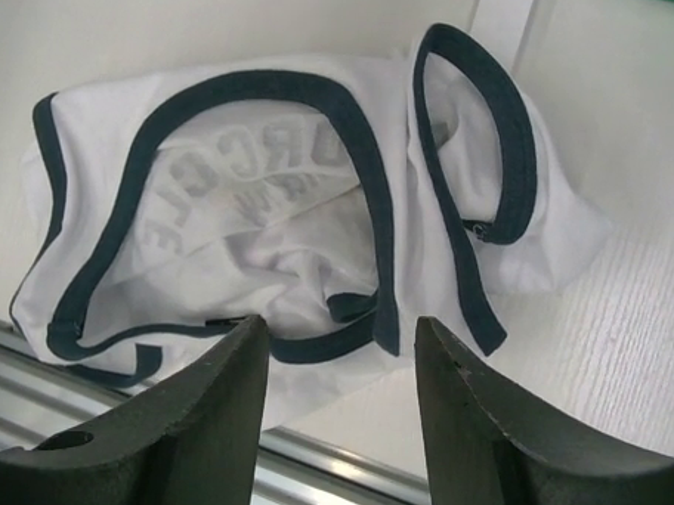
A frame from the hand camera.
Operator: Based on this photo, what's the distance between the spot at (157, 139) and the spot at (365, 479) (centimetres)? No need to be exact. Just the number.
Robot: 24
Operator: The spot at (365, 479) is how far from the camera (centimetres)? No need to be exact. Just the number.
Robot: 36
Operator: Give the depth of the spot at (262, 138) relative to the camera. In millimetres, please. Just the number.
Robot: 283
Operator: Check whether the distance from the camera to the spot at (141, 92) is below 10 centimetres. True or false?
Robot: False
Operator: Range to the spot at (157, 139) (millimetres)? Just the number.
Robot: 312
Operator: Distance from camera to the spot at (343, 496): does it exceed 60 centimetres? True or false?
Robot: False
